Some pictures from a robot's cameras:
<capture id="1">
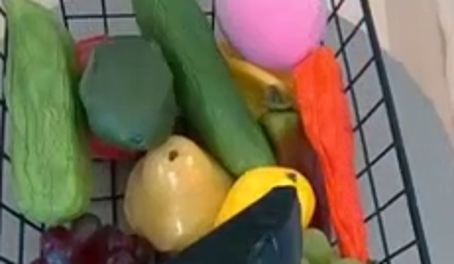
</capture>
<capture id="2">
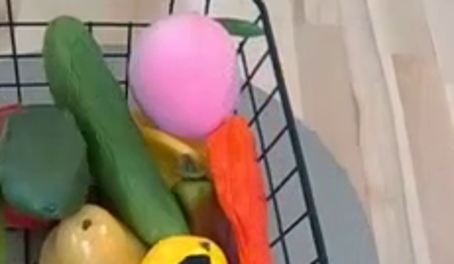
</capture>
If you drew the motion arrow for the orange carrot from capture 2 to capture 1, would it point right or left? Right
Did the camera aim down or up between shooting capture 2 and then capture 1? Down
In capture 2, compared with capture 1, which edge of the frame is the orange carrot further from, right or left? Right
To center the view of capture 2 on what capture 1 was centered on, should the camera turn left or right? Left
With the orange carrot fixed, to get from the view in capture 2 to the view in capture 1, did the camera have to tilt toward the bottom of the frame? Yes
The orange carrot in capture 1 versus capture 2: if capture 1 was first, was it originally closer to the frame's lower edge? No
